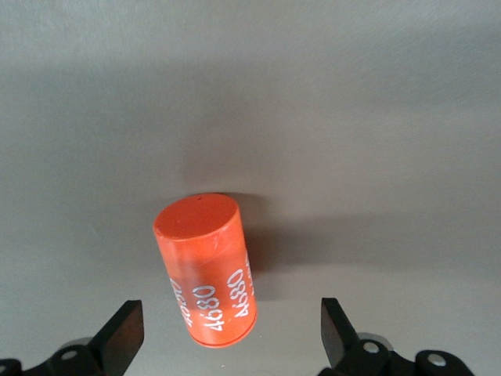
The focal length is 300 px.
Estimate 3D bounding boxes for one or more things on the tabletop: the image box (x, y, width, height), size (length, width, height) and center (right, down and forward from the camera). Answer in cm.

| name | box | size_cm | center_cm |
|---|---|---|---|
| orange battery | [153, 193, 104, 155] | [8.0, 4.3, 4.2] | [-1.9, 4.6, 17.4] |

